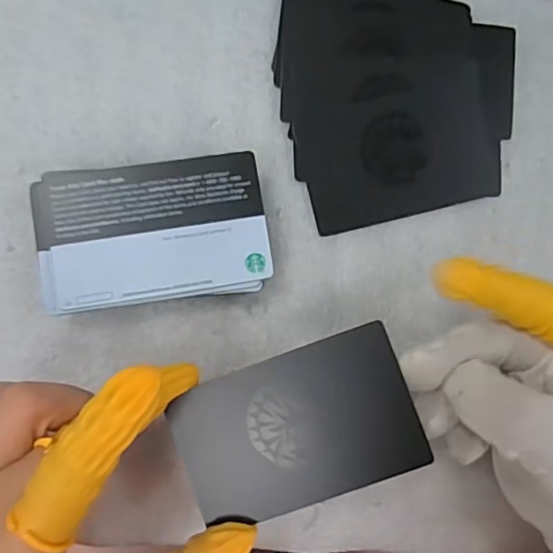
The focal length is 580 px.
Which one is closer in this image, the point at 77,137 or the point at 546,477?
the point at 546,477

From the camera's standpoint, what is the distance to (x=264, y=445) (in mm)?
209

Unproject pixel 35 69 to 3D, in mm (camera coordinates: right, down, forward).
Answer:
(-104, -90, 250)

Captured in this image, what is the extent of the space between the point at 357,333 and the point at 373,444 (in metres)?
0.040

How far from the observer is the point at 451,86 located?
261 millimetres

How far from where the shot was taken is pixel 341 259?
0.259 meters

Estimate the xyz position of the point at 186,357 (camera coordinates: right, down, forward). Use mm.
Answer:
(-38, 34, 246)

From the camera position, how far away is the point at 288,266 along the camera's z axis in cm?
25.7

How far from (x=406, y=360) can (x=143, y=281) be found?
0.106 meters

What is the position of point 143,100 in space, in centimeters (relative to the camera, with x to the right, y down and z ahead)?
(-5.8, -7.7, 25.3)

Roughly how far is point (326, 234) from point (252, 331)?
5.4 centimetres

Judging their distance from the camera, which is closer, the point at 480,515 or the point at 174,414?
the point at 174,414

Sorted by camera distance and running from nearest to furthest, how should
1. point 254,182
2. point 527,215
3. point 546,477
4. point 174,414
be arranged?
point 546,477 → point 174,414 → point 254,182 → point 527,215

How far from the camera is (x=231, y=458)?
0.211m

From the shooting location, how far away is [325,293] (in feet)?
0.843

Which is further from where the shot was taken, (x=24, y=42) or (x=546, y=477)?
(x=24, y=42)

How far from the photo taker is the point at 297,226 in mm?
258

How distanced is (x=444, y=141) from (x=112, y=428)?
0.605 feet

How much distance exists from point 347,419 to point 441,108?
0.474 feet

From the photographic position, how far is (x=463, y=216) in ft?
0.866

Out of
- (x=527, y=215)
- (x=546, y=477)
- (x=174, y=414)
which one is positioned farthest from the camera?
(x=527, y=215)

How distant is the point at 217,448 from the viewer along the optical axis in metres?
0.211
